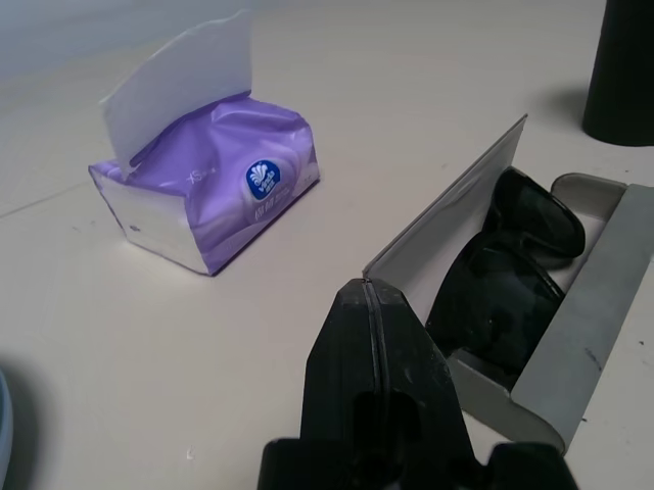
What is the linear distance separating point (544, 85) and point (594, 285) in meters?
0.286

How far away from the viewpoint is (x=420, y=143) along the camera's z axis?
323 mm

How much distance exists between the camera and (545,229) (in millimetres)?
187

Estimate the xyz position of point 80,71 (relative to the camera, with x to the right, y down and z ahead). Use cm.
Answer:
(-46.1, -32.0, 74.2)

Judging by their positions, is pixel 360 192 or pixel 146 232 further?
pixel 360 192

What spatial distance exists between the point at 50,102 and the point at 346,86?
474mm

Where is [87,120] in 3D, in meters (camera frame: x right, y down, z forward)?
(-0.307, -0.156, 0.509)

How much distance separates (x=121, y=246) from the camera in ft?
0.916

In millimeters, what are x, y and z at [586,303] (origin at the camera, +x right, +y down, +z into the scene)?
(99, 23, 152)

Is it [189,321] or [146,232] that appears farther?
[146,232]

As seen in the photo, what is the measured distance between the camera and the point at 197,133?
0.788ft

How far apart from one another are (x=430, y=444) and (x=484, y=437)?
0.103 meters

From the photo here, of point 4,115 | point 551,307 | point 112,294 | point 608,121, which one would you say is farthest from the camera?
point 4,115

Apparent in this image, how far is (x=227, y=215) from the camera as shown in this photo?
0.226m

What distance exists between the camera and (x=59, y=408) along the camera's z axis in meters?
0.184

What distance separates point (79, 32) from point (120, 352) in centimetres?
127.4

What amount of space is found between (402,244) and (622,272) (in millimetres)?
97

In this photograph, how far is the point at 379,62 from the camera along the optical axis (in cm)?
49.9

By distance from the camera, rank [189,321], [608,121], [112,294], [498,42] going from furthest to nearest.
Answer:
[498,42] → [608,121] → [112,294] → [189,321]

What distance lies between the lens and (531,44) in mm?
462

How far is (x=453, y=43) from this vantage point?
0.513 metres

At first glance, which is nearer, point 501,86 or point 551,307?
point 551,307

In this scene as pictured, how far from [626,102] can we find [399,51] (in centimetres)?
32.1
